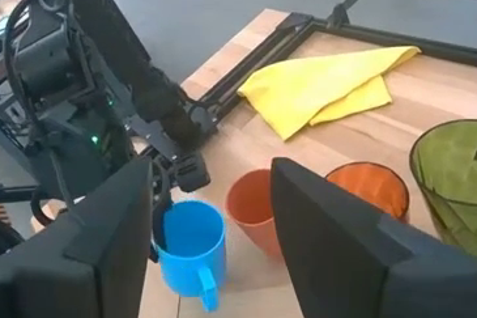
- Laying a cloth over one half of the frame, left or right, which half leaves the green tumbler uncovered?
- Left
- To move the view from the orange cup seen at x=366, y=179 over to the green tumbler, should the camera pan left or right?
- Right
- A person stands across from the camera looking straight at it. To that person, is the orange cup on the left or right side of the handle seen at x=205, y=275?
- Left
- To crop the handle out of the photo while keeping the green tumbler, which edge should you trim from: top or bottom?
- Bottom
